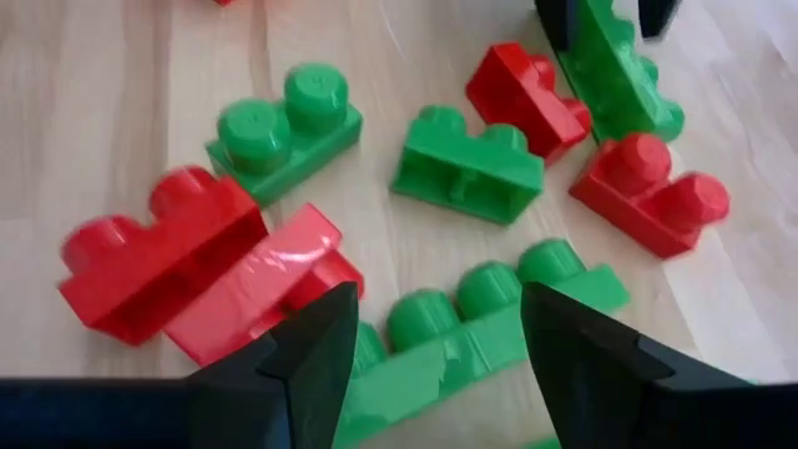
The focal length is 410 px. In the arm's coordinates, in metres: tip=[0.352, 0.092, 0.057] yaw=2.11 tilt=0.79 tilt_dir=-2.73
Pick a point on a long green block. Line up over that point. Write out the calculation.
Long green block: pixel (455, 347)
Spot straight below the gripper: (415, 326)
Gap right in the image ≈ 0.014 m
Gap up in the image ≈ -0.007 m
Image right, in the arm's axes = (cos(yaw), sin(yaw)) = (cos(2.11), sin(2.11)) = (-0.513, 0.858)
Image up, in the arm's axes = (-sin(yaw), cos(yaw)) = (-0.858, -0.513)
Move = gap right · image right + gap up · image up = 0.014 · (-0.513, 0.858) + (-0.007) · (-0.858, -0.513) = (-0.001, 0.016) m
Goal = tip + move = (0.352, 0.092) + (-0.001, 0.016) = (0.351, 0.108) m
Length of the move = √((-0.001)² + 0.016²) = 0.016 m
Lined up already (within 0.02 m)? 0.016 < 0.02, so yes
